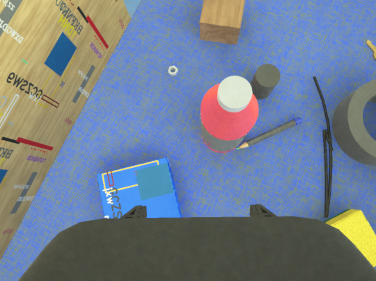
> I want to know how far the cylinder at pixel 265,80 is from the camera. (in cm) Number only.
39.0
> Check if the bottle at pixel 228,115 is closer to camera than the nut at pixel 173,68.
yep
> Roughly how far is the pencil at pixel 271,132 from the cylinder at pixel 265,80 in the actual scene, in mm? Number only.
79
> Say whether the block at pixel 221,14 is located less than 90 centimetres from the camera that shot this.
yep
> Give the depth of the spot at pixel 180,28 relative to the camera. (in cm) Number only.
46.9
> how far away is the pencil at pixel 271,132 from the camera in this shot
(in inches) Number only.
16.7
